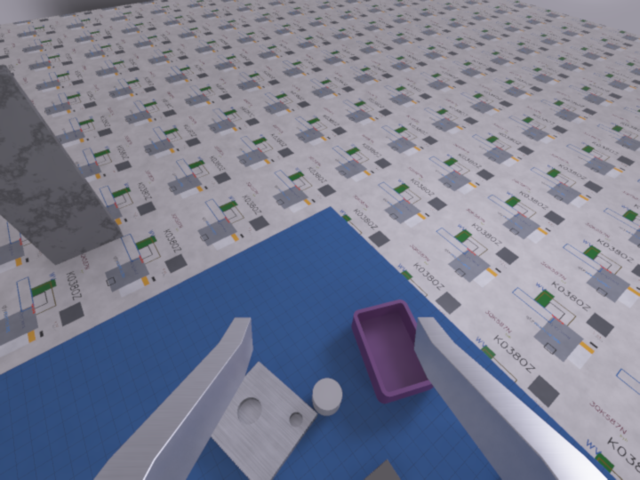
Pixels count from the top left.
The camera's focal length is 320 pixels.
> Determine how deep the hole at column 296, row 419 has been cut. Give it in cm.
Approximately 1 centimeter
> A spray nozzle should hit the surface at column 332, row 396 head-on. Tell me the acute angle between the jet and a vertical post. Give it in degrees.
Approximately 0°
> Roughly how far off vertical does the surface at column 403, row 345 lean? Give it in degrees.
Approximately 90°
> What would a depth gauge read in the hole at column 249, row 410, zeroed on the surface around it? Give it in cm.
Approximately 1 centimeter
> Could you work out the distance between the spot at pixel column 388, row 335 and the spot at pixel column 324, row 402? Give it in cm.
Approximately 12 centimeters
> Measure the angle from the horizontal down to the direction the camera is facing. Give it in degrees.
Approximately 51°
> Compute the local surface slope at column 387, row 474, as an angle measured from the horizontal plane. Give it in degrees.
Approximately 0°
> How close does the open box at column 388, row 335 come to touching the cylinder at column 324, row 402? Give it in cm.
Approximately 4 centimeters
